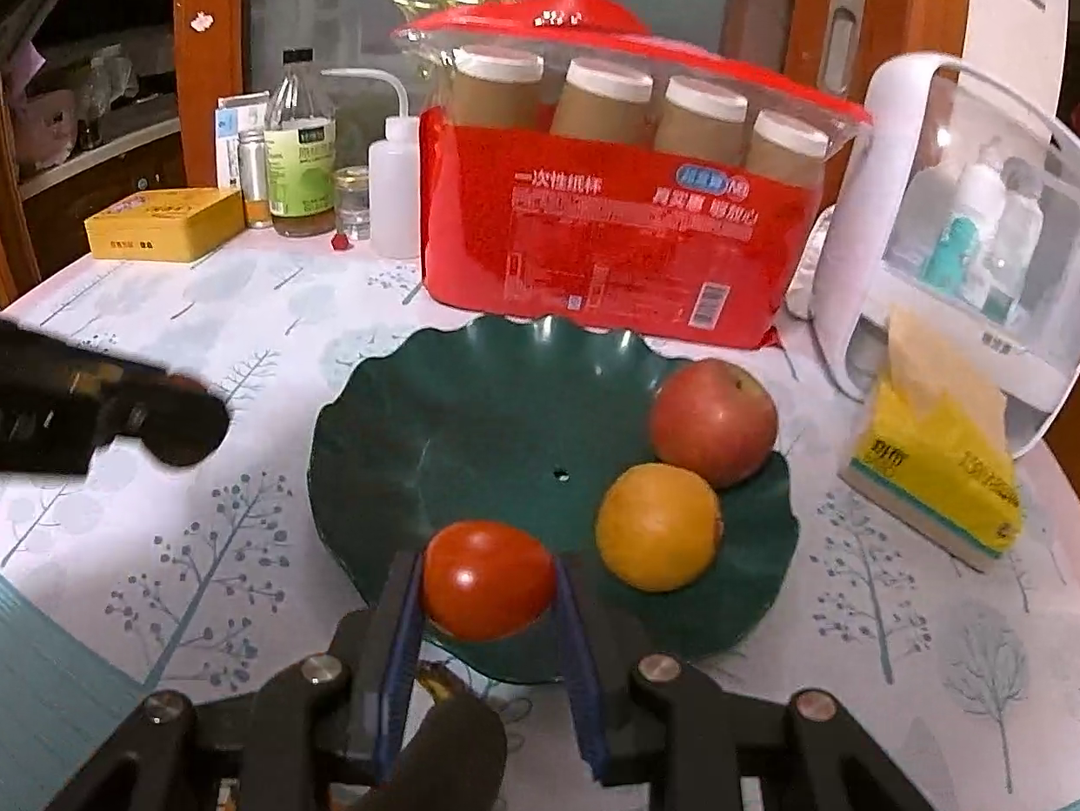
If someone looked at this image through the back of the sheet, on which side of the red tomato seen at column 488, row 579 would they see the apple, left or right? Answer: Left.
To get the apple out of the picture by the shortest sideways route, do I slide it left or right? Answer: Right.
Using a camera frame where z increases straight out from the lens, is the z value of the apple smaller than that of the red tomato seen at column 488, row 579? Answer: No.
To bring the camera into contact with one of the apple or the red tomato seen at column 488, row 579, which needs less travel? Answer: The red tomato.
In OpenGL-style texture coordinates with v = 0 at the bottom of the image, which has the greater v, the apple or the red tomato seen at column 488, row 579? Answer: The apple.
